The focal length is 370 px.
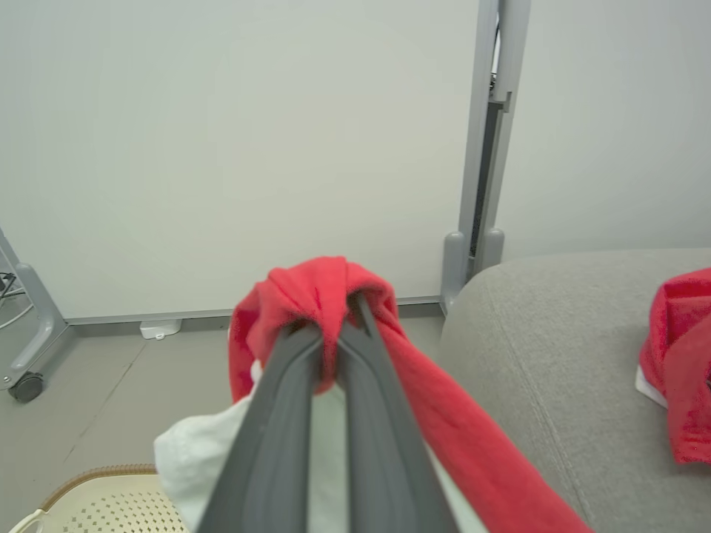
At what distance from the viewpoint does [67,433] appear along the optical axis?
66.0 cm

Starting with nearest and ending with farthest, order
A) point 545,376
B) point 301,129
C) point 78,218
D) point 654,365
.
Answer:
point 654,365 < point 545,376 < point 301,129 < point 78,218

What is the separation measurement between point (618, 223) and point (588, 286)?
47.8 centimetres

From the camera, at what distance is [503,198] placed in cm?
72.3

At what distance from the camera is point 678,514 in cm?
21.0

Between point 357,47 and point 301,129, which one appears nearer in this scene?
point 357,47

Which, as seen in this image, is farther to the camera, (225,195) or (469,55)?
(225,195)

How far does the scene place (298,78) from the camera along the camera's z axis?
0.59 m

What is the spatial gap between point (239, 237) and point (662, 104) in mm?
811

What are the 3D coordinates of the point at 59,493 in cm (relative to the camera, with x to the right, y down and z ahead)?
(-37.0, 28.6, 41.2)

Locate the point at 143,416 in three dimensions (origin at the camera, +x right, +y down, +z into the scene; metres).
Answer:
(-0.427, 0.302, 0.691)

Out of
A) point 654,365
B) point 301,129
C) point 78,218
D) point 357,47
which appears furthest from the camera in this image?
point 78,218

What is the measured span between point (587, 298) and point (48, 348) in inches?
41.69

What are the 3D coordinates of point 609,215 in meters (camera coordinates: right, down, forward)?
(0.512, -0.104, 0.745)

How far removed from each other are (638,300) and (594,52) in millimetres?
448

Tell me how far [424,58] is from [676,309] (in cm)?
50.0

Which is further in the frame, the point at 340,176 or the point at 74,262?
the point at 74,262

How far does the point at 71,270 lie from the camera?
2.514 feet

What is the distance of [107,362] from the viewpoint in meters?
0.81

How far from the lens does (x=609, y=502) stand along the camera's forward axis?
22.9cm

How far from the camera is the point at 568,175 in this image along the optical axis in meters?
0.70

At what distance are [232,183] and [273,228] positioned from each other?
0.393 ft

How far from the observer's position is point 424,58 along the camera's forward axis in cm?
58.2
